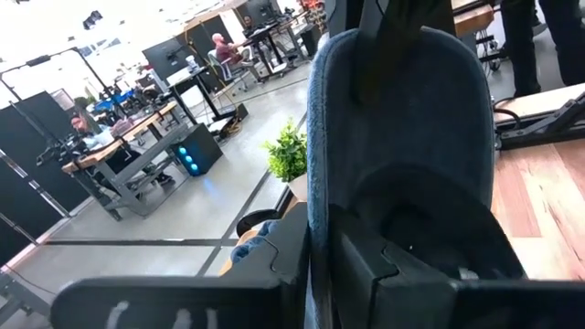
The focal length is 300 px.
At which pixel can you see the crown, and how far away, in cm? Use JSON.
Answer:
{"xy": [430, 215], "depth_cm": 14.0}

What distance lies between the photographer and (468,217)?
0.137 meters

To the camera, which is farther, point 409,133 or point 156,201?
point 156,201

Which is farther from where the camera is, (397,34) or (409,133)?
(409,133)

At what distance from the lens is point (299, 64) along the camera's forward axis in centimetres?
595.9

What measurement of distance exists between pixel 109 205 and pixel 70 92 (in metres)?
1.766

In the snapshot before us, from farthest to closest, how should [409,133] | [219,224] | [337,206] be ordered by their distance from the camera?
[219,224] → [409,133] → [337,206]

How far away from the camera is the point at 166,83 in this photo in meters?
4.088

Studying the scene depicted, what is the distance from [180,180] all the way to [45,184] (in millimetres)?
1865

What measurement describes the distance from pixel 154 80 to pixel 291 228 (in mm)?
4511

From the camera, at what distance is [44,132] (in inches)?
138.84

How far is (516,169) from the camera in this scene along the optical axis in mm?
484

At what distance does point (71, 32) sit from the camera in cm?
401.2

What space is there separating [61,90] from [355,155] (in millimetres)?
4936

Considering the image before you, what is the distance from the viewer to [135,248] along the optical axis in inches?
109.11

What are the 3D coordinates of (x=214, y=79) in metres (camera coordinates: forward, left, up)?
(4.976, 1.347, 1.472)

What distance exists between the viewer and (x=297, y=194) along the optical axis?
65.9cm

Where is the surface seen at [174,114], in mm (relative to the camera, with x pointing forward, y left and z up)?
(3864, 1573, 690)
